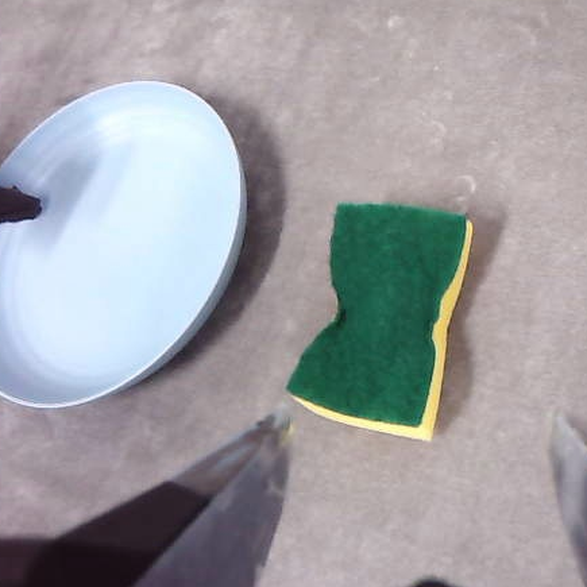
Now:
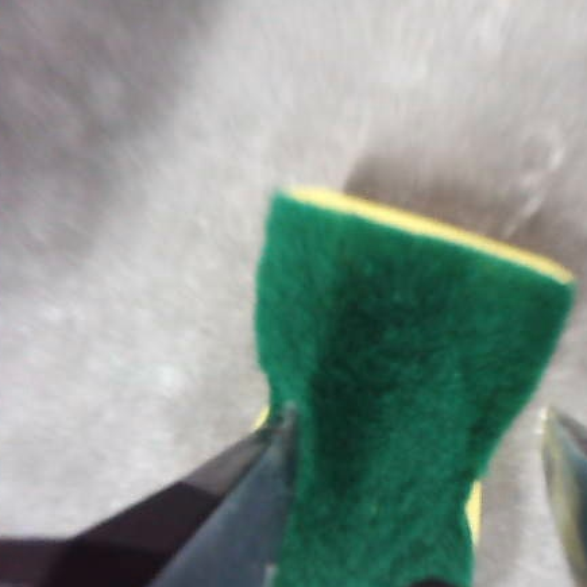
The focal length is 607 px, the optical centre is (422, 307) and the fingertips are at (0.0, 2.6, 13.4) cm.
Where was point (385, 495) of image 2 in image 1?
[387, 317]
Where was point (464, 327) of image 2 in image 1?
[419, 241]
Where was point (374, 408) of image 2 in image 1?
[380, 280]
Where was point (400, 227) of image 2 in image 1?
[389, 204]
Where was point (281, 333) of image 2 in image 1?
[340, 262]
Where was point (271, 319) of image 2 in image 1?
[336, 258]
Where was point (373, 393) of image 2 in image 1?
[379, 273]
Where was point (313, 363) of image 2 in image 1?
[354, 269]
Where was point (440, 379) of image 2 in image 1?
[410, 265]
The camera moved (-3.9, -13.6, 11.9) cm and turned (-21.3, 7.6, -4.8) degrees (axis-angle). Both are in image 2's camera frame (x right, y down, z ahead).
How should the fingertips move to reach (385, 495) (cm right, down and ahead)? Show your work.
In image 1: (387, 317)
Lens distortion: small
Corrected for the turn = (387, 317) rotated by (21.3, -7.6, 4.8) degrees = (308, 73)
Shift in y = 73 − 495 = -422 px
Pixels from centre = 73 − 307 = -234 px
Depth = (focal length × move down − pixels from centre × move ahead) / shift = (607 × (-13.6) − (-234) × 11.9) / (-422) = (-8255.2 − (-2784.6)) / (-422) = -5470.6 / (-422) = 13.0 cm
Right of the camera = (x − centre x) × depth / focal length = (385 − 422) × 13.0 / 607 = -0.8 cm
Down from the camera = (y − centre y) × depth / focal length = (495 − 307) × 13.0 / 607 = 4.0 cm
Offset = (right, down, depth) − fingertips = (-0.8, 4.0, 13.0) − (0.0, 2.6, 13.4) = (-0.8, 1.4, -0.4) cm
Between the fingers? maybe
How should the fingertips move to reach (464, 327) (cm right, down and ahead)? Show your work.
In image 1: (419, 241)
Lens distortion: small
Corrected for the turn = (419, 241) rotated by (21.3, -7.6, 4.8) degrees = (348, -15)
Shift in y = -15 − 327 = -342 px
Pixels from centre = -15 − 307 = -322 px
Depth = (focal length × move down − pixels from centre × move ahead) / shift = (607 × (-13.6) − (-322) × 11.9) / (-342) = (-8255.2 − (-3831.8)) / (-342) = -4423.4 / (-342) = 12.9 cm
Right of the camera = (x − centre x) × depth / focal length = (464 − 422) × 12.9 / 607 = 0.9 cm
Down from the camera = (y − centre y) × depth / focal length = (327 − 307) × 12.9 / 607 = 0.4 cm
Offset = (right, down, depth) − fingertips = (0.9, 0.4, 12.9) − (0.0, 2.6, 13.4) = (0.9, -2.2, -0.5) cm
Between the fingers? no
